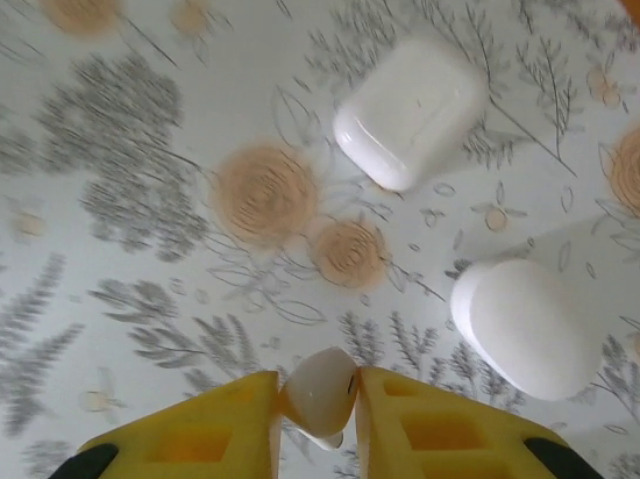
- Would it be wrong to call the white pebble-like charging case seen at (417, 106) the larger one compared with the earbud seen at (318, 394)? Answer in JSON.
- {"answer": "no"}
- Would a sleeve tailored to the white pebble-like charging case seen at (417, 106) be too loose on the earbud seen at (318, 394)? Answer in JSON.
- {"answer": "yes"}
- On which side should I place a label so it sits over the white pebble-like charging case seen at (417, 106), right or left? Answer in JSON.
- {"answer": "right"}
